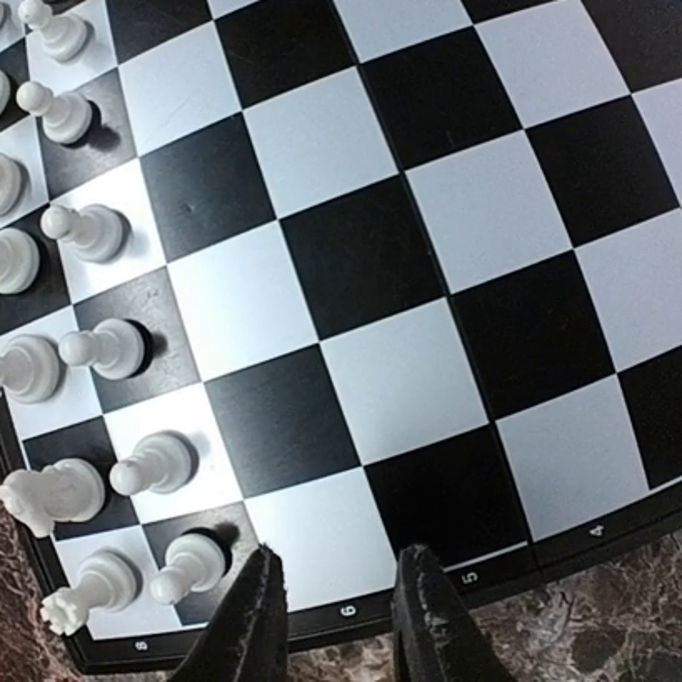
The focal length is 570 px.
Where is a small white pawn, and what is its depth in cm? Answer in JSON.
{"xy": [114, 347], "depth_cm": 13.3}
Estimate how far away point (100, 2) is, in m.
0.155
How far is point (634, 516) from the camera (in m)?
0.120
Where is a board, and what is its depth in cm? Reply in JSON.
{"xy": [489, 172], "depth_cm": 13.2}
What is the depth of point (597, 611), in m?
0.133
